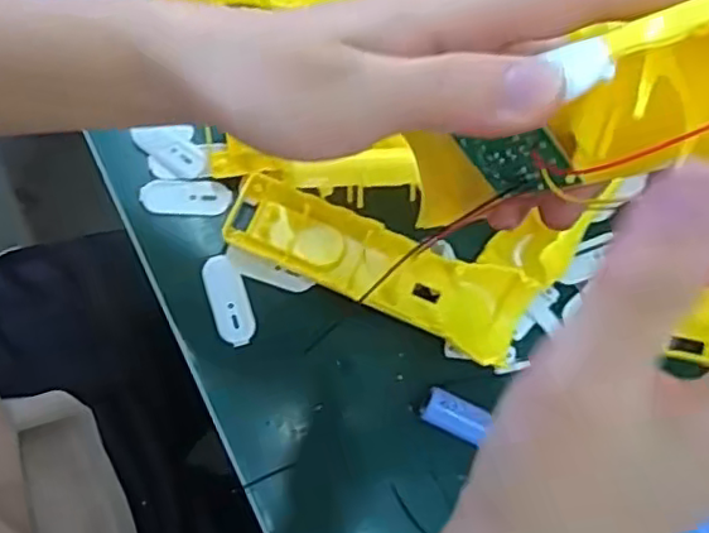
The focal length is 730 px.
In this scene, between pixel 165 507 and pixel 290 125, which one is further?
pixel 165 507

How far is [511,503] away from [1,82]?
0.835ft

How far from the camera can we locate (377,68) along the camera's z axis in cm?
19.8

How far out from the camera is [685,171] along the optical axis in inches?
6.27

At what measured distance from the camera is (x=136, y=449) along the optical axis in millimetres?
456

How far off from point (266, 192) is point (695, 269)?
274mm

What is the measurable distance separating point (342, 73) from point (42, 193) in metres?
1.08

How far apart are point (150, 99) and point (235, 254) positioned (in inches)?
6.19

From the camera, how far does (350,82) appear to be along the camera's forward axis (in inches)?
7.82

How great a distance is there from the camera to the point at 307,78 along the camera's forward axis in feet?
0.66

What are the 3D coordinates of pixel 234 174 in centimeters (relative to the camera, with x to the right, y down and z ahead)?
(-7.0, -5.1, 40.2)

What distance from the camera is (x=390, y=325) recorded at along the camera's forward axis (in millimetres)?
405

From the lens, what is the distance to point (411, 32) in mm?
200

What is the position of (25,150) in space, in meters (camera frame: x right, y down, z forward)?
(-0.551, -0.194, 1.138)

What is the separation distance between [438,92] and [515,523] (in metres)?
0.11

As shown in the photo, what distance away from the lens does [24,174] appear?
44.87 inches

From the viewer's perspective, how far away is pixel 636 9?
18.7cm

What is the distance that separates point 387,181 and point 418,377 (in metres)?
0.10

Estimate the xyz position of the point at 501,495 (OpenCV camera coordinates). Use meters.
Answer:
(0.035, 0.058, 0.191)
